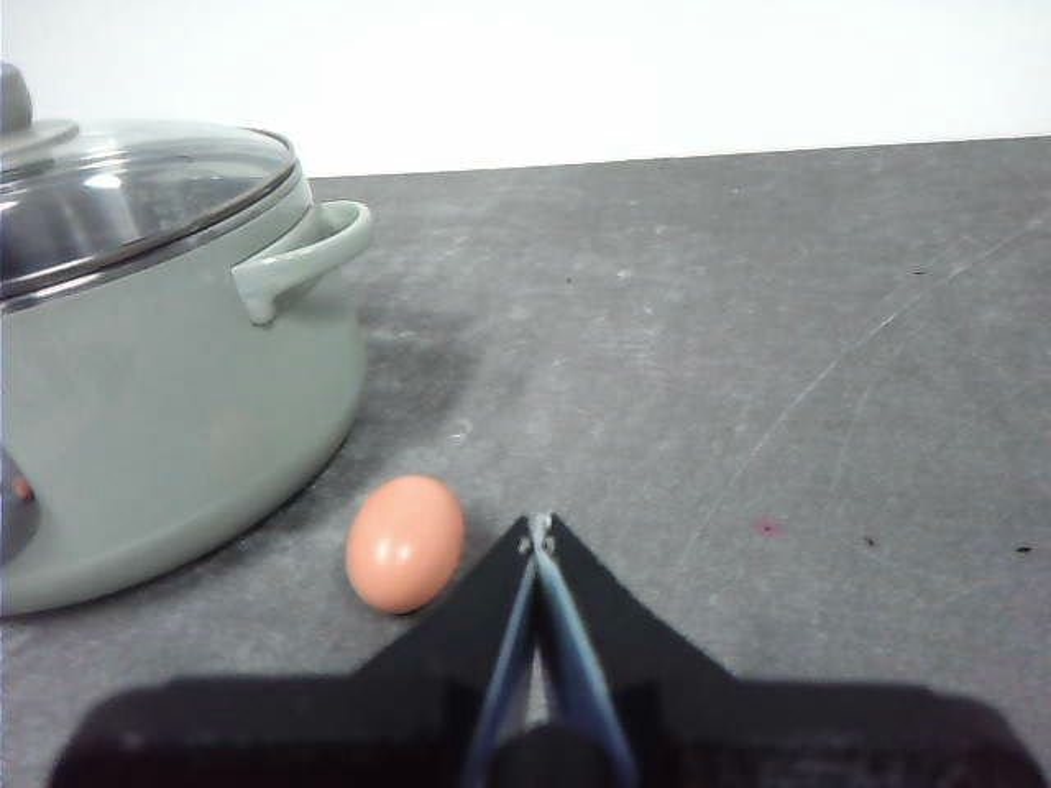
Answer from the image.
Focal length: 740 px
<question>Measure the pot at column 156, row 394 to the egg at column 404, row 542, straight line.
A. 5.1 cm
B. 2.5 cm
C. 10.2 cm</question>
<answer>C. 10.2 cm</answer>
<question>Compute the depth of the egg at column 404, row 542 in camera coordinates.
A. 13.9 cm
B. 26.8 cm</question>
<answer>B. 26.8 cm</answer>
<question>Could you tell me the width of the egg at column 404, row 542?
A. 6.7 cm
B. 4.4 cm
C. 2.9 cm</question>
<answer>B. 4.4 cm</answer>
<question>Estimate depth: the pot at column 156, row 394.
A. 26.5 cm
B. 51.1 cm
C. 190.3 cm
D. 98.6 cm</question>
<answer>A. 26.5 cm</answer>
